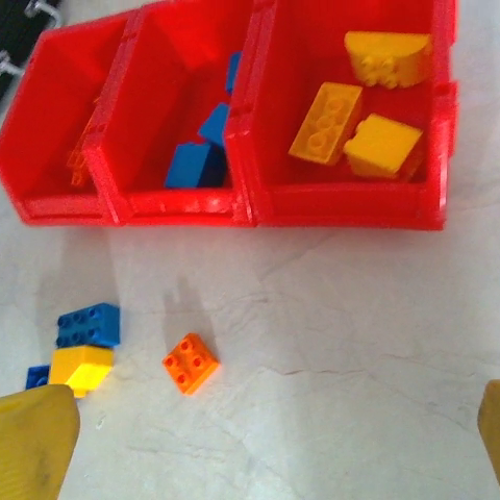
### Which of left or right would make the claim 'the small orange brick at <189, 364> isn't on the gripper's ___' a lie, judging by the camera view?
Left

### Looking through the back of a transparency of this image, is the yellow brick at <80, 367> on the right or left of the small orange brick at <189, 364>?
Right

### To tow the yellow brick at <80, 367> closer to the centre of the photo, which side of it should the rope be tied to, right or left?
Right

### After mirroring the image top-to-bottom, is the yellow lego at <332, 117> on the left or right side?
Right

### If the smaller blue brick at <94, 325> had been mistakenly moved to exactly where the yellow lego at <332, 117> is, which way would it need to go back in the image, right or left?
Left

